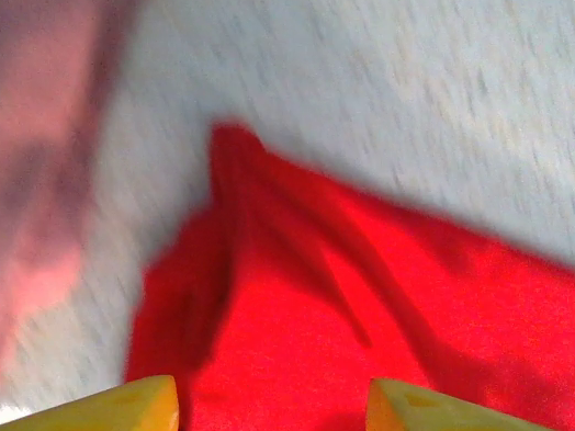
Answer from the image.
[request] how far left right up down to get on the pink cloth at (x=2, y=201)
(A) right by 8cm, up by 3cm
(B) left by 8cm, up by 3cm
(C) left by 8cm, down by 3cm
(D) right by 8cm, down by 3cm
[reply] B
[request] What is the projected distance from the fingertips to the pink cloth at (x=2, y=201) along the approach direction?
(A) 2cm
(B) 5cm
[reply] B
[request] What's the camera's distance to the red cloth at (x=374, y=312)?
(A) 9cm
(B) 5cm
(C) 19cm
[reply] C
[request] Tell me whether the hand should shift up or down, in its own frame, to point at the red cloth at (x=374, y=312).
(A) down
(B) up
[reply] A
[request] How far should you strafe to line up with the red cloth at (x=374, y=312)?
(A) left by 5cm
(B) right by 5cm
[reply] B
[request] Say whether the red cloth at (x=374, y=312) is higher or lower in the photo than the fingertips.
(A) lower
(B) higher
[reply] B
